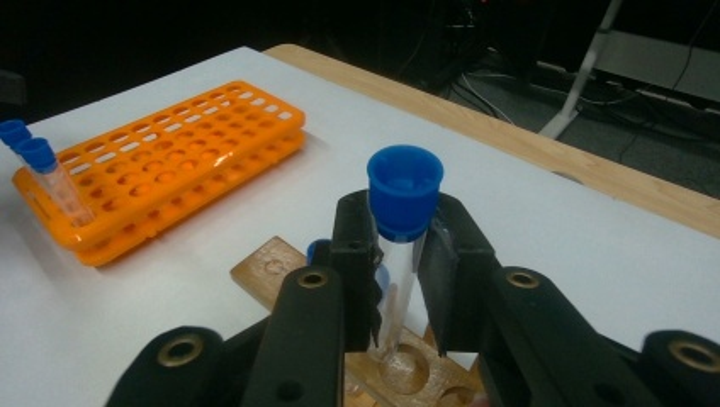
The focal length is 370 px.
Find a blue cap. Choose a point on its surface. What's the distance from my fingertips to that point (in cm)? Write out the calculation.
Where the fingertips would meet: at (388, 224), depth ~ 11.2 cm
Blue cap: at (403, 165), depth ~ 7.9 cm
Ahead = object depth - fingertip depth = 7.9 - 11.2 = -3.3 cm
Right of the fingertips ~ 0.1 cm
Down from the fingertips ~ -1.5 cm
Straight-line distance = sqrt(ahead**2 + right**2 + down**2) = sqrt((-3.3)**2 + 0.1**2 + (-1.5)**2) = 3.6 cm
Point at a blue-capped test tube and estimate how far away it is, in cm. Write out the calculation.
Location: (51, 173)
Edges: (28, 140), (84, 224)
Size in pixels = sqrt((84 - 28)**2 + (224 - 140)**2) = 101 px
Real size ~ 7.2 cm
Depth = focal length * real size / size in pixels = 370 * 7.2 / 101 = 26.4 cm
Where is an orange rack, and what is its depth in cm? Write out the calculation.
Location: (151, 170)
Edges: (43, 224), (302, 114)
Size in pixels = sqrt((302 - 43)**2 + (224 - 114)**2) = 281 px
Real size ~ 24.0 cm
Depth = focal length * real size / size in pixels = 370 * 24.0 / 281 = 31.6 cm
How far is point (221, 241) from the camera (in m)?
0.329
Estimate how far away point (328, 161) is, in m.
0.412
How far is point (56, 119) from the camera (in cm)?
47.0
